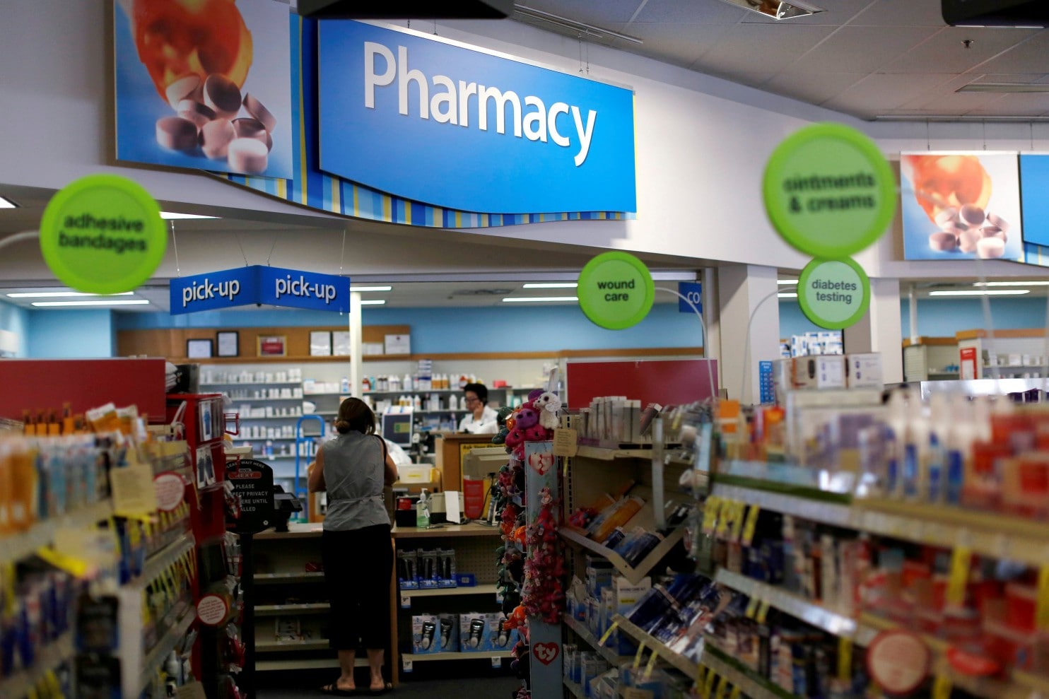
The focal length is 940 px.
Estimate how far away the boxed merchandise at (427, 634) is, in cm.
650.8
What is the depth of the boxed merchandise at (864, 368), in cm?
318.0
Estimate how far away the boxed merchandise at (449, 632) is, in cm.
655.9
